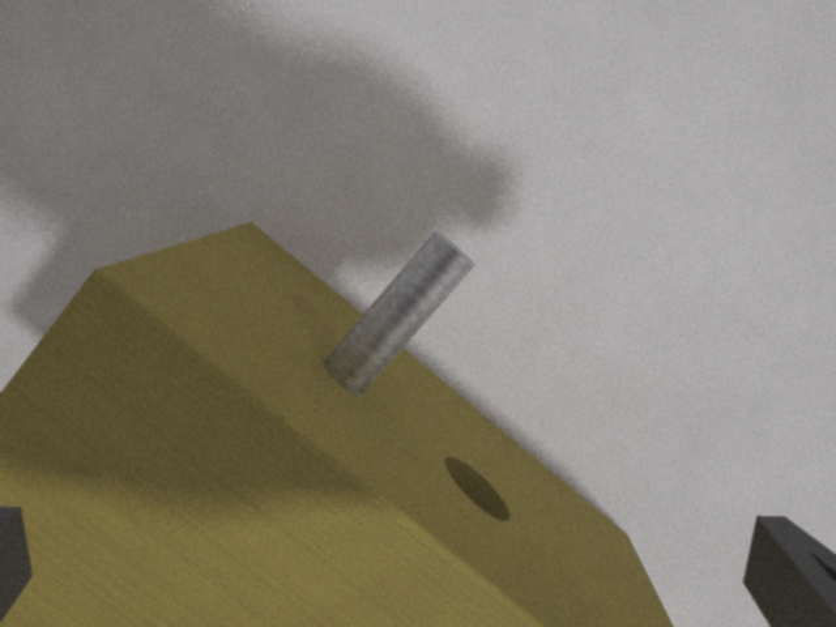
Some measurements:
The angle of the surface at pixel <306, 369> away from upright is 0 deg.
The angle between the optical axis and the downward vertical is 12 deg.
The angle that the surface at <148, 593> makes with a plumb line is 90 deg.
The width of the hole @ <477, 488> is 2.1 cm.
